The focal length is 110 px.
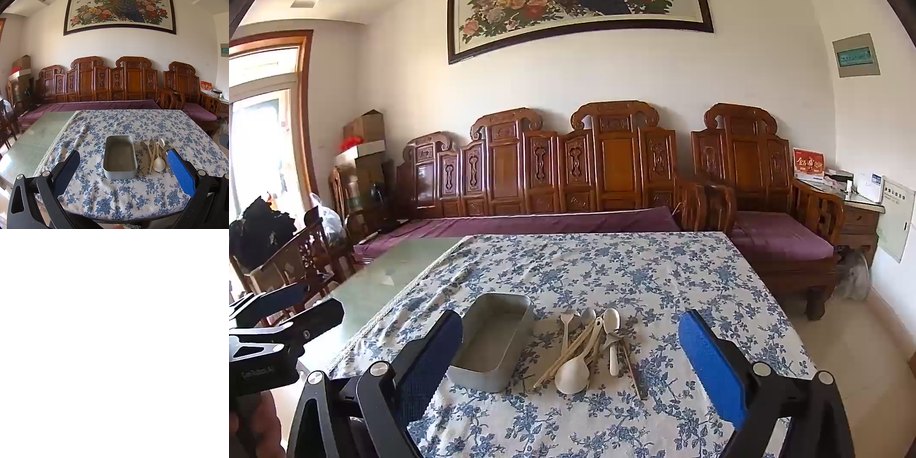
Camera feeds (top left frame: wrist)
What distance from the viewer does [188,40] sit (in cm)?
118.7

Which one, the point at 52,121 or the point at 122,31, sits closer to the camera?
the point at 52,121

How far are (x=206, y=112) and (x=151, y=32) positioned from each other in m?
1.419

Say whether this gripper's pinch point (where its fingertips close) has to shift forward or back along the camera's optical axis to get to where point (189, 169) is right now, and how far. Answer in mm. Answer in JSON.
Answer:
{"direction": "back", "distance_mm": 63}

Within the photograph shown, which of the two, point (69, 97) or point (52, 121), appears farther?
point (69, 97)

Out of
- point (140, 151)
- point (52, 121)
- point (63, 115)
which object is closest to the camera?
point (140, 151)

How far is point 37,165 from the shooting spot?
38.5 cm

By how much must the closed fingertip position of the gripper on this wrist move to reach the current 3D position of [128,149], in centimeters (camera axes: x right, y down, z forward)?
(5.6, 12.3, 36.8)

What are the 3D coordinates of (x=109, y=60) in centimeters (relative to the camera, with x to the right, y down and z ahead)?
(-9.6, -81.3, 147.9)

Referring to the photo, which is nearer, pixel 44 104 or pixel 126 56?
pixel 126 56

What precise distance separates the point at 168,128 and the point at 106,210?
0.590m

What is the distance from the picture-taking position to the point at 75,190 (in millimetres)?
299

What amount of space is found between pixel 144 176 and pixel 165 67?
5.310ft

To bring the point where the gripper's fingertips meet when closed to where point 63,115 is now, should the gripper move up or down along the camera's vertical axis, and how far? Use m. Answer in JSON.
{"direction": "up", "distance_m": 0.040}

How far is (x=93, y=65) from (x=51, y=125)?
43.61 inches

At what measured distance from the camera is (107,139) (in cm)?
50.2

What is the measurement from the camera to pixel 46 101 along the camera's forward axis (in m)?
1.644

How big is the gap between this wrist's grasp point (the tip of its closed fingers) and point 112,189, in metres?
0.282

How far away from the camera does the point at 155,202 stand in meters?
0.245

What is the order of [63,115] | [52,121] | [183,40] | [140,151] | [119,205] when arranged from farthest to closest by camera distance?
[183,40] > [63,115] > [52,121] > [140,151] > [119,205]

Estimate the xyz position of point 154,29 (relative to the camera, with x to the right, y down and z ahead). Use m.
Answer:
(0.573, -1.329, 1.199)

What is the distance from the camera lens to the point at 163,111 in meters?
0.883

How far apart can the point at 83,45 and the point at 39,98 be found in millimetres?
1198

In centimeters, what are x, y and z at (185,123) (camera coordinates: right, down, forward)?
(52.7, 6.4, 68.0)

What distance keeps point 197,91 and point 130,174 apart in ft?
6.027

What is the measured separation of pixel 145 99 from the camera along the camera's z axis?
5.037 ft

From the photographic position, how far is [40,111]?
51.33 inches
